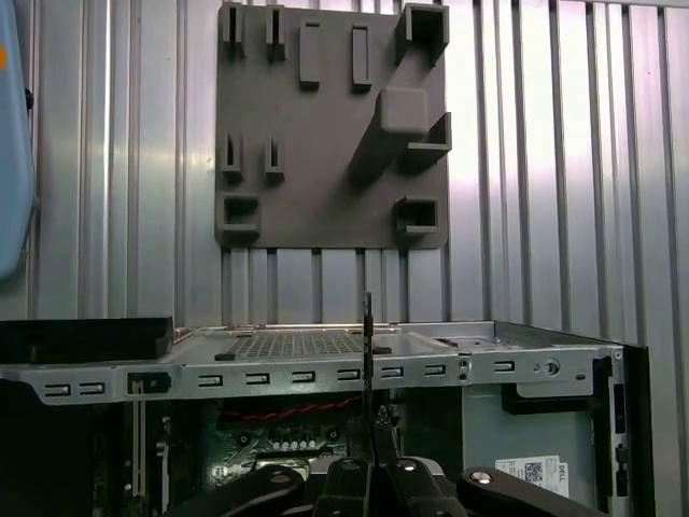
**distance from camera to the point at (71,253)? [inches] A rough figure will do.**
14 in

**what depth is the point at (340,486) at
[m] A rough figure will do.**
0.10 m

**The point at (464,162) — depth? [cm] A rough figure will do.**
40 cm

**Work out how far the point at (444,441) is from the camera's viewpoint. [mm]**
260 mm

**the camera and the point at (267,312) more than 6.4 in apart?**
yes

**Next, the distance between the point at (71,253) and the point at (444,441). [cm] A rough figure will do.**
33 cm

